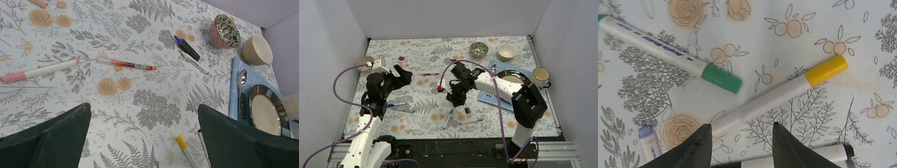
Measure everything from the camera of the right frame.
Operator: How wide does the hand have to open to take the green cap at 720,79?
Robot: About 12 mm.
Operator: How long would the green cap at 720,79 be if I held it up to a ruler?
Robot: About 31 mm.
Operator: Estimate the camera's range to the green cap at 720,79.
Robot: About 196 mm.
